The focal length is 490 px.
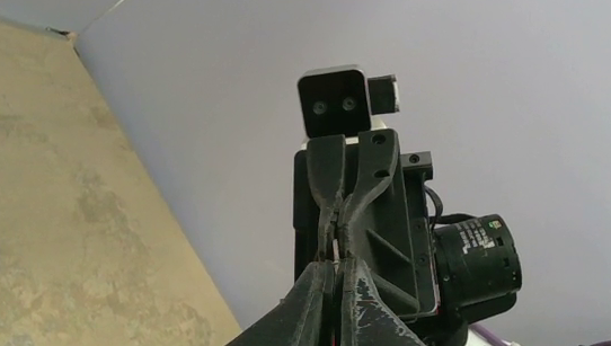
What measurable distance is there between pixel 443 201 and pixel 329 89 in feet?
1.597

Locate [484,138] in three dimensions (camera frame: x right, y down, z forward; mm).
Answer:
(270, -53, 706)

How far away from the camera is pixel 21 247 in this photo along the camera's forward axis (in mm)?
541

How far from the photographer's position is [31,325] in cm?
49.8

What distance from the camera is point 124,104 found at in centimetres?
87.7

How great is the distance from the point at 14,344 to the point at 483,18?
2.280 ft

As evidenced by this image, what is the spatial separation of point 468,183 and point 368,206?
556mm

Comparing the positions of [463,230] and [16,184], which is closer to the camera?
[463,230]

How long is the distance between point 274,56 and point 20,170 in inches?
15.26

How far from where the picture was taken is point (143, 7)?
2.833 ft

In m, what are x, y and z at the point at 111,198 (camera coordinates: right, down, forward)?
(-0.268, 0.037, 0.711)

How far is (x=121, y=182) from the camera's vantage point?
0.755 meters

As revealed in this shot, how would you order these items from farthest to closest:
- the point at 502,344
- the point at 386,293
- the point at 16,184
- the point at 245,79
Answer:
the point at 245,79 > the point at 16,184 > the point at 502,344 > the point at 386,293

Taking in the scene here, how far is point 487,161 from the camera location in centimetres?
70.6

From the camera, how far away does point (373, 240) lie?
0.204m

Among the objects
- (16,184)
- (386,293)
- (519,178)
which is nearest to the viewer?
(386,293)

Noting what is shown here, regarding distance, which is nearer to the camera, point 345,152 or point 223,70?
point 345,152

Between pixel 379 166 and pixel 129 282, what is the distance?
500 millimetres

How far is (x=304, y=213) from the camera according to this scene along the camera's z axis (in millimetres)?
263

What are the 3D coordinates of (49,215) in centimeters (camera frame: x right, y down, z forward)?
(-29.5, 5.0, 59.8)

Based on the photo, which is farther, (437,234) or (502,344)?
(502,344)

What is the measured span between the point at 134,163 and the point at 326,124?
581mm

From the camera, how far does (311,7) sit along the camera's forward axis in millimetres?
776
